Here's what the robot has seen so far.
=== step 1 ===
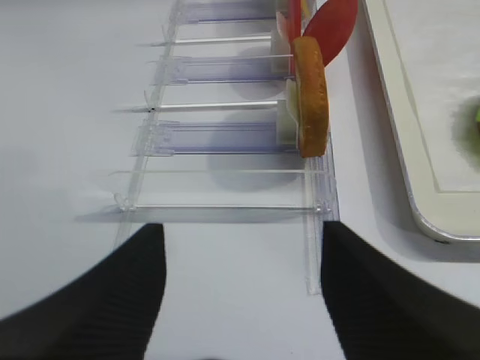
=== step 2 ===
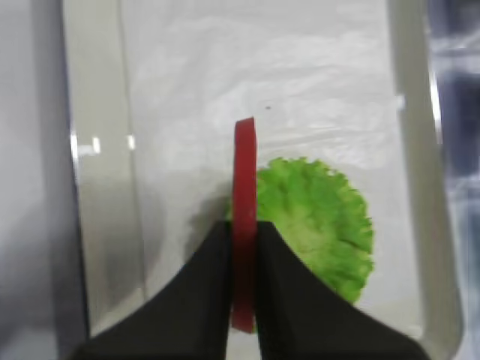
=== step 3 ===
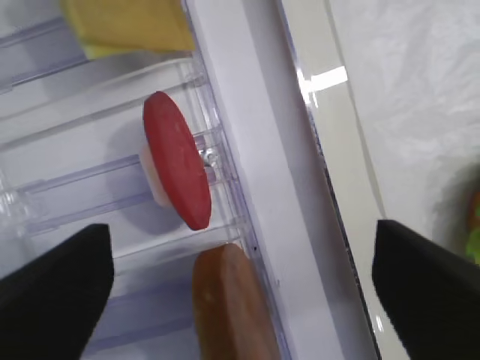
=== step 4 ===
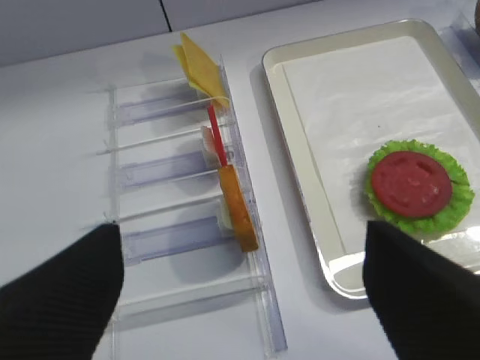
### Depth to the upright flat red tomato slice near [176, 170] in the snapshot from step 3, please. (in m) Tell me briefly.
Close to 0.19 metres.

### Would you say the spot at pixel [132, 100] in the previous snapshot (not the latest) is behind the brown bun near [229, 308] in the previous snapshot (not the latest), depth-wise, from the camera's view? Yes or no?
Yes

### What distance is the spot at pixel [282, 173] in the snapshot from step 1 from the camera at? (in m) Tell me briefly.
It's about 0.33 metres away.

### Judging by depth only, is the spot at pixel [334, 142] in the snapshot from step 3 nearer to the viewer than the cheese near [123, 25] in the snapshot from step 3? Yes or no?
No

